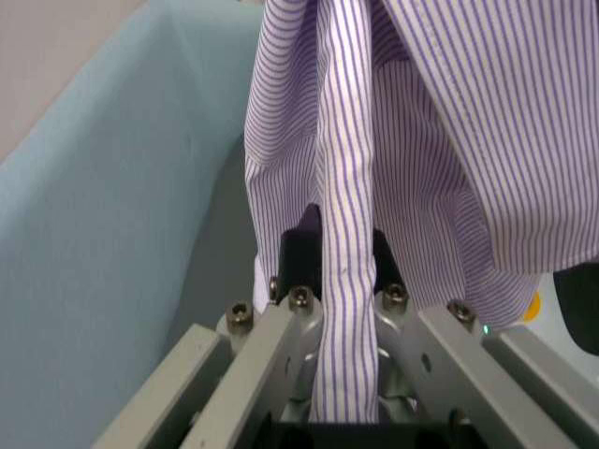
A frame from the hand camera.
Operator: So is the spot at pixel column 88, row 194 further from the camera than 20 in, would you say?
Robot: Yes.
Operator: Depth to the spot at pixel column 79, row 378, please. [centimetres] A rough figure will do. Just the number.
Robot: 57
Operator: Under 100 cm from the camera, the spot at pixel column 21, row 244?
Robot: Yes.
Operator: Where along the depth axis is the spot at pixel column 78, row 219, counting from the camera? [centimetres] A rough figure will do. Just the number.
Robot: 59
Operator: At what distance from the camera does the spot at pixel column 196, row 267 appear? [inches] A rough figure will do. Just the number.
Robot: 31
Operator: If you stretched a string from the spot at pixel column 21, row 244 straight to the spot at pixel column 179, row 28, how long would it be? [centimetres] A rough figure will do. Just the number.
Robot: 58
